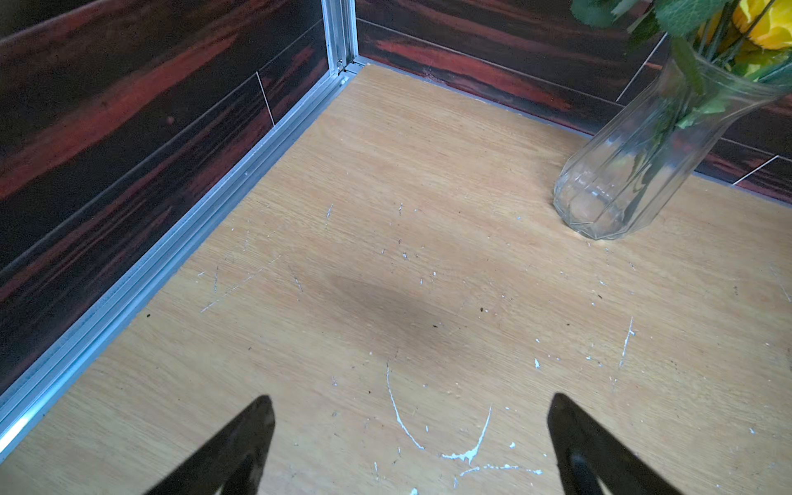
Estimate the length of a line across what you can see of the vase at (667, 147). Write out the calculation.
Physical span: about 8.0 cm
Edges: (627, 105), (691, 172)
Apparent span = sqrt((691 - 627)^2 + (172 - 105)^2) = 93 px
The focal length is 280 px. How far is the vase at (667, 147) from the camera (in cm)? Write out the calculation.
Distance = focal length * physical span / apparent span = 280 * 8.0 / 93 = 24.1 cm
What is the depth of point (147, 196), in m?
0.30
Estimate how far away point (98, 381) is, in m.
0.23
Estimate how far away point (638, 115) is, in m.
0.24
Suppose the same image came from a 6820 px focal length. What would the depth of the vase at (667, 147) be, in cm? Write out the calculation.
Distance = focal length * physical span / apparent span = 6820 * 8.0 / 93 = 586.7 cm
